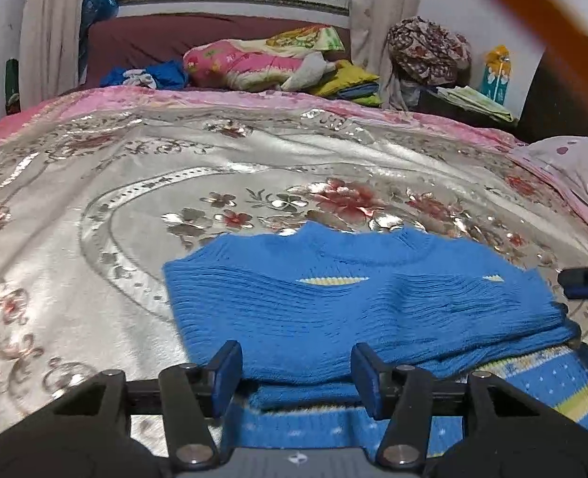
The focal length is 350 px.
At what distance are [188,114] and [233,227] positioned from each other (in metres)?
0.48

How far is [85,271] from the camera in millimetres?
248

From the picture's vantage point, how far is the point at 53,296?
0.720ft

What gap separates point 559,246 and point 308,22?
6.098ft

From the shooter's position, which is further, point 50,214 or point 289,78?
point 289,78

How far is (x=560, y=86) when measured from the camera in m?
1.08

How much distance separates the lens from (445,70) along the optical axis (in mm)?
1668

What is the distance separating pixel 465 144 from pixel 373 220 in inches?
26.65

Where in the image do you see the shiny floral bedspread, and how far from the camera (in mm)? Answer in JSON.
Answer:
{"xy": [106, 204], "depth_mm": 340}

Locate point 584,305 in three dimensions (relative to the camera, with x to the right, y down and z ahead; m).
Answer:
(0.366, 0.074, 0.325)

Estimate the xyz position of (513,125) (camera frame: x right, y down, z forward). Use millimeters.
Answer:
(994, -540, 1327)

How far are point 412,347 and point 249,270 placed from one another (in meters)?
0.12

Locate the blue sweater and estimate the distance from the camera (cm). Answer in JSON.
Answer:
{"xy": [356, 313], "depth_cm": 23.0}

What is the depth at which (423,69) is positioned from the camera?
5.571 feet

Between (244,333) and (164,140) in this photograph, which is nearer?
(244,333)

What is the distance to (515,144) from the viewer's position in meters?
1.10

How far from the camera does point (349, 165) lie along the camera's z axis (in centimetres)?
55.8

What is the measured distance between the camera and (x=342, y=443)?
0.16 metres

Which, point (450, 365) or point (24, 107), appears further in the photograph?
point (24, 107)
